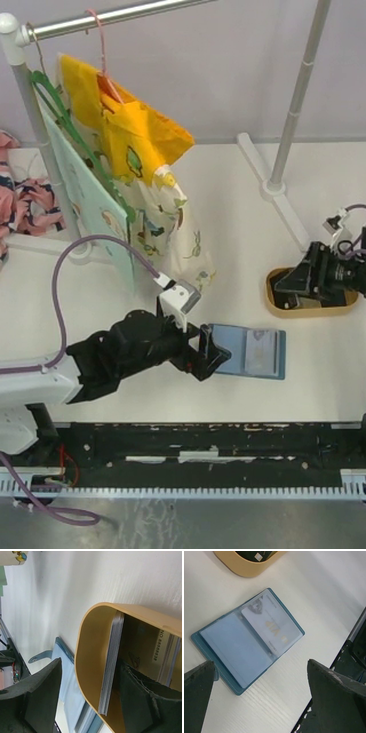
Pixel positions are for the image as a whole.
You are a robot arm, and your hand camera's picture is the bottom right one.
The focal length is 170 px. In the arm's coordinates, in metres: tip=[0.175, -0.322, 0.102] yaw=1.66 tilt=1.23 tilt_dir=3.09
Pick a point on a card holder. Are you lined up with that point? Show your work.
Card holder: at (248, 640)
Where the gripper would land if lowered straight down: (238, 675)
Offset right in the picture ≈ 0.014 m
Offset up in the picture ≈ 0.050 m
Picture right, in the arm's axes = (cos(yaw), sin(yaw)) = (cos(1.66), sin(1.66)) = (-0.089, 0.996)
Picture up, in the arm's axes = (-sin(yaw), cos(yaw)) = (-0.996, -0.089)
Move = offset right × picture right + offset up × picture up = 0.014 × (-0.089, 0.996) + 0.050 × (-0.996, -0.089) = (-0.051, 0.009) m
New position = tip + move = (0.175, -0.322) + (-0.051, 0.009) = (0.124, -0.313) m
Distance to move = √((-0.051)² + 0.009²) = 0.052 m
Lined up (within 0.02 m)? 0.052 ≥ 0.02, so no
